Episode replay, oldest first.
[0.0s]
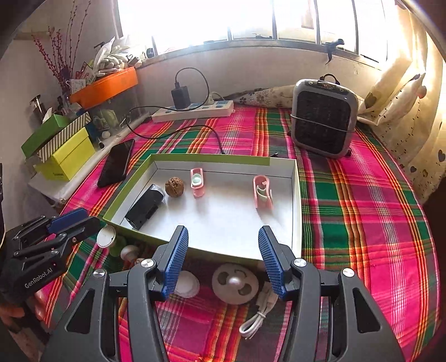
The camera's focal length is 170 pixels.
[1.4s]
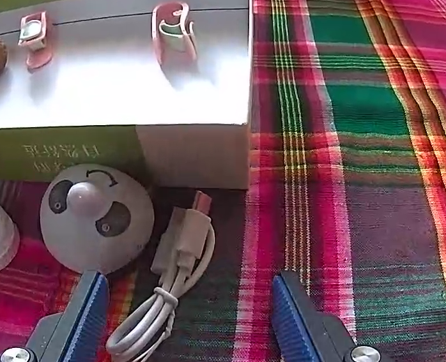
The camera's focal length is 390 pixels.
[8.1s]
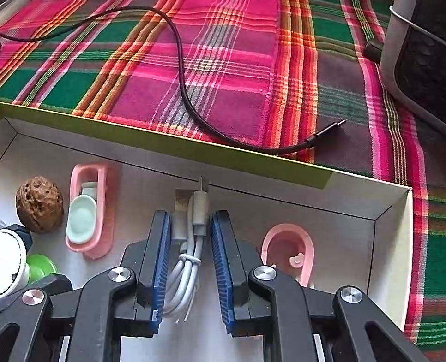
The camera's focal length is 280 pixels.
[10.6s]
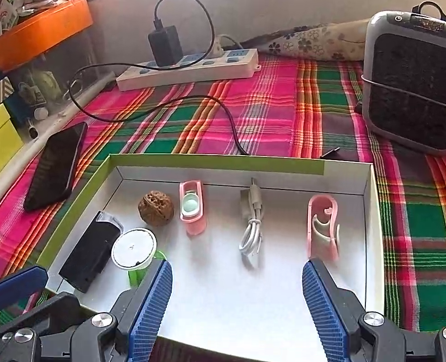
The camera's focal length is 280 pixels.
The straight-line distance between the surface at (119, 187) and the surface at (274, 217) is 0.163 m.
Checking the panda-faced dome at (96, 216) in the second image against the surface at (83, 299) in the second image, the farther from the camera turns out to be the panda-faced dome at (96, 216) in the second image.
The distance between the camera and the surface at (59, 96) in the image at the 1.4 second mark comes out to 0.198 m.
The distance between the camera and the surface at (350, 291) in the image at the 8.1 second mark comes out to 0.074 m.
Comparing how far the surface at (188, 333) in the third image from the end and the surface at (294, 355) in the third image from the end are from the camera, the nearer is the surface at (294, 355) in the third image from the end.
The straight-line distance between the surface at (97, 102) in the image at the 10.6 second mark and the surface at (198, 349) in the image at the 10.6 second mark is 0.486 m.
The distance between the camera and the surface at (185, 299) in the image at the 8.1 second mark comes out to 0.113 m.
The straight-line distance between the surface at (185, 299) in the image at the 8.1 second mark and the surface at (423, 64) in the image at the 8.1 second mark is 0.179 m.
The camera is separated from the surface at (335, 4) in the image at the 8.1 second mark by 0.238 m.
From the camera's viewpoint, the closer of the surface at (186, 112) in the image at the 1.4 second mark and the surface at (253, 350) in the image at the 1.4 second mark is the surface at (253, 350) in the image at the 1.4 second mark.
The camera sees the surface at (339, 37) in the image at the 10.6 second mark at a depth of 0.379 m.
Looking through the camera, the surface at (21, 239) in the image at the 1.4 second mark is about 0.145 m away.
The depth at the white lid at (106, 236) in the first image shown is 0.175 m.
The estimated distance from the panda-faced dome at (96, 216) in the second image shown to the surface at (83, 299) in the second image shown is 0.036 m.
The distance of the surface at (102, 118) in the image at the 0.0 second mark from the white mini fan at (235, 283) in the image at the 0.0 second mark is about 0.639 m.
